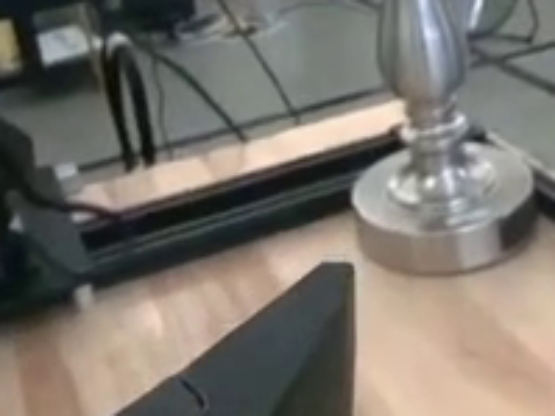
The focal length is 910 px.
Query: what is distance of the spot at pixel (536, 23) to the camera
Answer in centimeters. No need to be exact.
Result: I'd estimate 357 cm.
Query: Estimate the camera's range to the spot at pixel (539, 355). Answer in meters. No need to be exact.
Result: Depth: 0.49 m.
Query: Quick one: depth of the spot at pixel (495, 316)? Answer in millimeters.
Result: Somewhere near 531 mm.
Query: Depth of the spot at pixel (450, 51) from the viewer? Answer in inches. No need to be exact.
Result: 22 in.
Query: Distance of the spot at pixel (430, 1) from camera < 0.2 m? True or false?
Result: false
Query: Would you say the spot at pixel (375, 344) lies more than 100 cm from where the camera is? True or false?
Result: false
